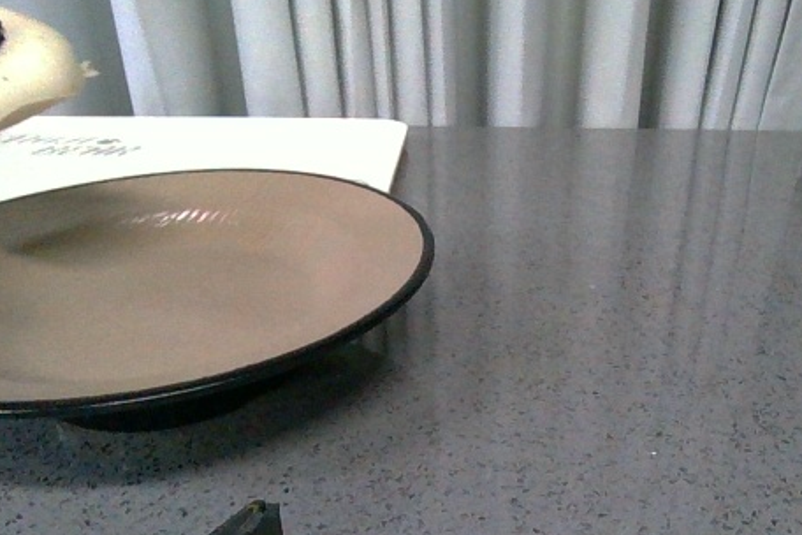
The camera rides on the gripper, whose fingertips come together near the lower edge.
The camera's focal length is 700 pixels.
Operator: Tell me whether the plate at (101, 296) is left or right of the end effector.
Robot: left
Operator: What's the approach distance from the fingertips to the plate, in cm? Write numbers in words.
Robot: twenty centimetres
